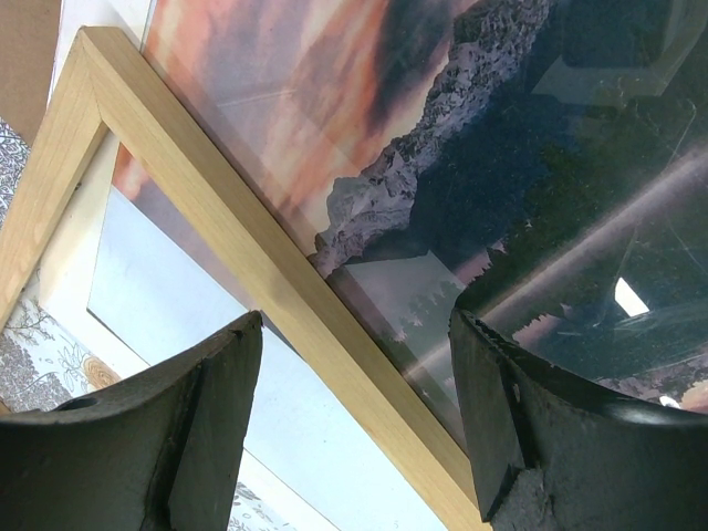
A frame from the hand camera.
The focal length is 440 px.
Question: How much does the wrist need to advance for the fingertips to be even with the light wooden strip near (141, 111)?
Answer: 5.4 centimetres

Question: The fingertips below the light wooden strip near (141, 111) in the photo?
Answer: yes

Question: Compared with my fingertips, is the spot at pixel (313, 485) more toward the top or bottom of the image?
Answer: bottom

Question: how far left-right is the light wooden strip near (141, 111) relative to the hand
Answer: left: 7.3 centimetres

